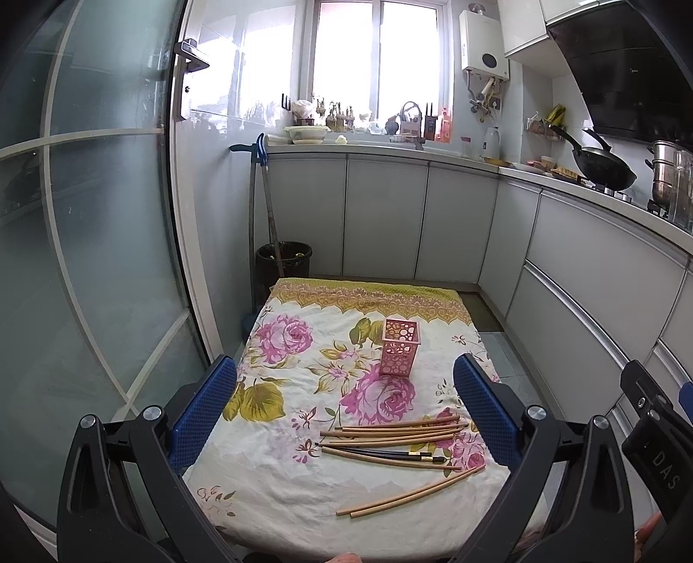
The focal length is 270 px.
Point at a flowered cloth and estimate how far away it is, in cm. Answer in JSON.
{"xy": [277, 468], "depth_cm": 34.3}
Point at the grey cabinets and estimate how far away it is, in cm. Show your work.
Position in the image: (386, 217)
Edge pixels: (345, 215), (421, 222)
Size in the image = sqrt((421 - 345)**2 + (222 - 215)**2) = 76 px
Actual size ~ 40.1 cm
Distance = focal length * actual size / size in the image = 270 * 40.1 / 76 = 142.5 cm
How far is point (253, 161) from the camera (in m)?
0.811
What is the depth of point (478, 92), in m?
1.352
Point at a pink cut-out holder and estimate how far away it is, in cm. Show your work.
Position in the image: (399, 347)
Edge pixels: (382, 346), (417, 350)
Size in the image = sqrt((417 - 382)**2 + (350 - 346)**2) = 35 px
Actual size ~ 7.2 cm
Distance = focal length * actual size / size in the image = 270 * 7.2 / 35 = 55.5 cm
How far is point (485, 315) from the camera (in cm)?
133.4
